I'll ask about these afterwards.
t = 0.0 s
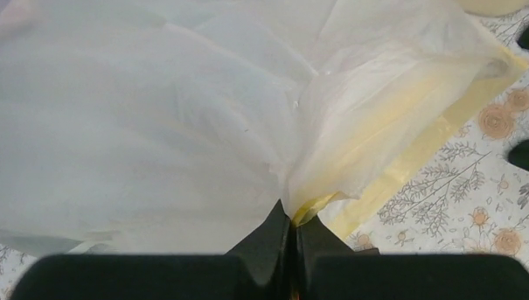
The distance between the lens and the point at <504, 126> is 42.0 centimeters.
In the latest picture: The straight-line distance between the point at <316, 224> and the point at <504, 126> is 41.6 centimeters.
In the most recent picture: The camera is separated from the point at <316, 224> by 11.0 centimeters.
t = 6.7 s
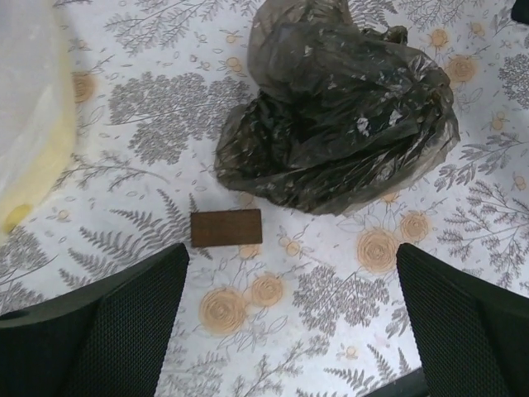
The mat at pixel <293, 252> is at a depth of 31.5 centimeters.
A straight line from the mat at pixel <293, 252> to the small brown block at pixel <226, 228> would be 6.3 centimeters long.
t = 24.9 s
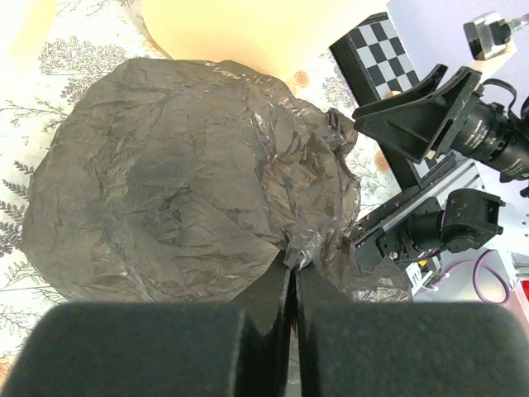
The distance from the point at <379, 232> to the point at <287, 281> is 49.9 centimeters.
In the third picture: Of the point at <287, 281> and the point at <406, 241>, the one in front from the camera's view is the point at <287, 281>.
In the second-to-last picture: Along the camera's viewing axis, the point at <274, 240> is 31.7 centimeters out.
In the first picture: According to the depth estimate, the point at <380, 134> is 12.2 centimeters from the camera.
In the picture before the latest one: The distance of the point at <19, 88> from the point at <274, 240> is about 26.4 centimeters.
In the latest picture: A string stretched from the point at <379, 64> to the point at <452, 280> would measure 42.6 centimeters.
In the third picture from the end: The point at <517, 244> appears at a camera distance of 38.4 centimeters.
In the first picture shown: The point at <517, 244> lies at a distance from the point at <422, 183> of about 12.0 centimeters.
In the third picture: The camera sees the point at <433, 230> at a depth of 55.0 centimeters.
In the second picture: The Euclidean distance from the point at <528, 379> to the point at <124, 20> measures 39.5 centimeters.
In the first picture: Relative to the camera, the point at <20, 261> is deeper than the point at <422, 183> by 6.4 centimeters.
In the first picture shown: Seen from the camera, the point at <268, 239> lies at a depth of 9.7 centimeters.
